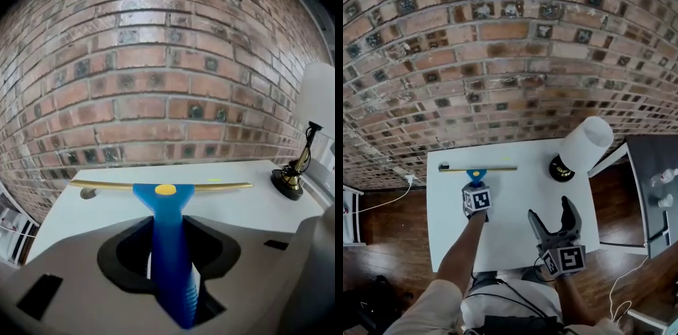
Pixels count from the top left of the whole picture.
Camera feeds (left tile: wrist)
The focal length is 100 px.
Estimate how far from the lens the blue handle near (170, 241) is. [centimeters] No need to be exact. about 8 cm
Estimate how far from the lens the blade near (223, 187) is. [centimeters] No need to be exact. about 17 cm
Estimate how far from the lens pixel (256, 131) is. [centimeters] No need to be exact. about 28 cm
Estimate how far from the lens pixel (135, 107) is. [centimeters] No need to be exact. about 21 cm
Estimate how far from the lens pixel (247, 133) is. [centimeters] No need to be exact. about 28 cm
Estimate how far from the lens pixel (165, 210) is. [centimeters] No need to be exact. about 11 cm
